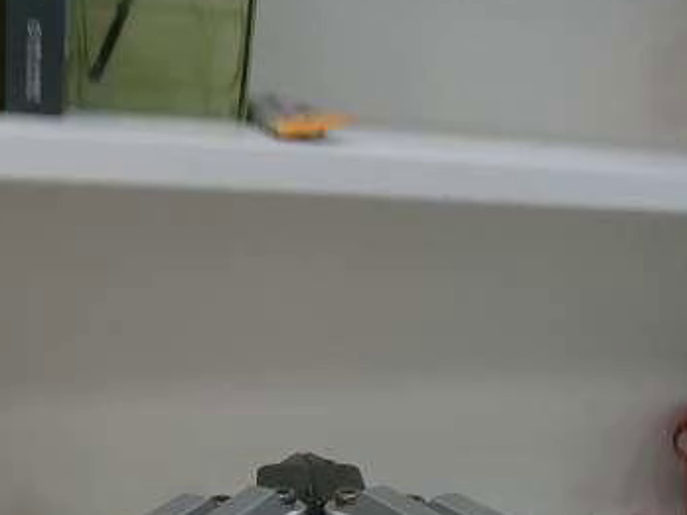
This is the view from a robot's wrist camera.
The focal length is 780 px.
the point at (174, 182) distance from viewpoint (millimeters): 288
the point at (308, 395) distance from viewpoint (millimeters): 609
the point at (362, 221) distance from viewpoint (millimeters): 588
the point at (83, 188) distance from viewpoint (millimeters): 507
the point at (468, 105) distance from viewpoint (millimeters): 594
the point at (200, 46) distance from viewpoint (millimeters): 388
